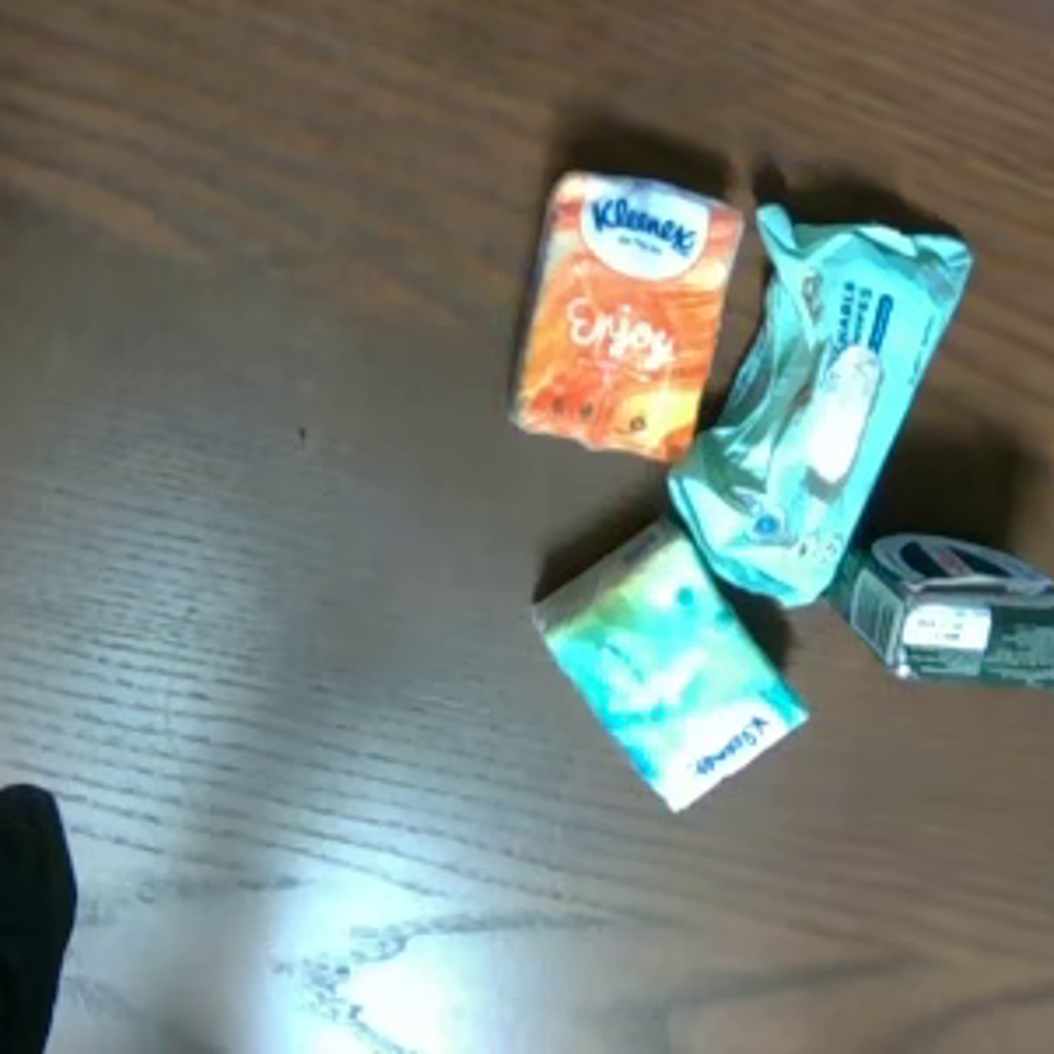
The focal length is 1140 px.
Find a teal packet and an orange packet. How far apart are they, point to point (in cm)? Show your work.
Teal packet: pixel (779, 470), depth ≈ 32.9 cm
Orange packet: pixel (639, 243), depth ≈ 31.3 cm
Offset in the image plane ≈ 7.5 cm
Depth offset = 32.9 - 31.3 = 1.6 cm
Distance = √(offset in the image plane² + depth offset²) = √(7.5² + 1.6²) = 7.7 cm
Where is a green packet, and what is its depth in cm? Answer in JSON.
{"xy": [964, 614], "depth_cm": 31.5}
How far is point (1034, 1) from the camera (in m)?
0.352
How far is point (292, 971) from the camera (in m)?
0.364
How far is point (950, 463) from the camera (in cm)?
37.6
